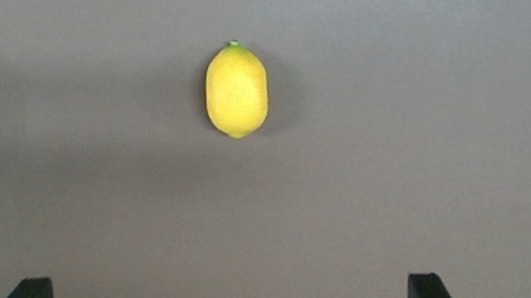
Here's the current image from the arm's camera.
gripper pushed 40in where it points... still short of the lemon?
No.

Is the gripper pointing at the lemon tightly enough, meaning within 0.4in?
No.

